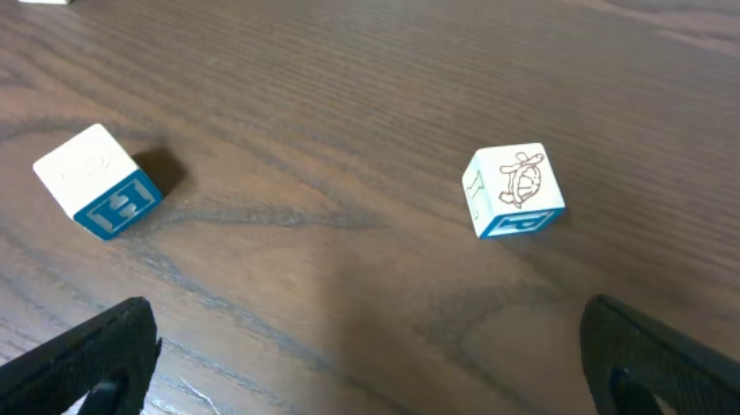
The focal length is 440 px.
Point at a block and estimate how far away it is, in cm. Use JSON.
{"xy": [105, 193], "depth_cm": 16.7}
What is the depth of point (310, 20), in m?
0.251
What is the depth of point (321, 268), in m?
0.186
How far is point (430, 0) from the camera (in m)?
0.263
